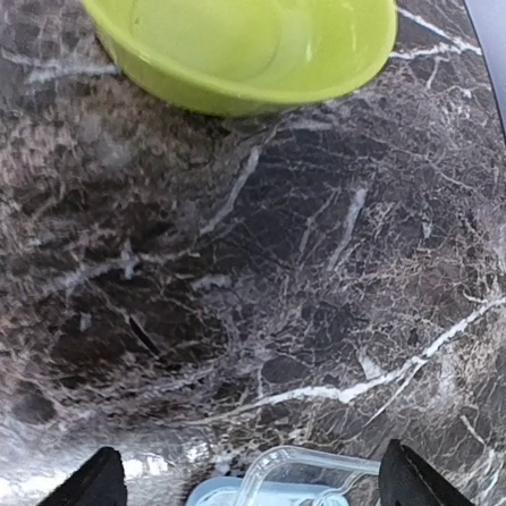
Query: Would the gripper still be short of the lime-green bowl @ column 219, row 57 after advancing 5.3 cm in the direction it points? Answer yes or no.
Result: yes
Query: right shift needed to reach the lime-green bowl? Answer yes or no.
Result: no
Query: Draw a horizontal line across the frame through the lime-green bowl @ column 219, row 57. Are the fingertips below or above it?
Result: below
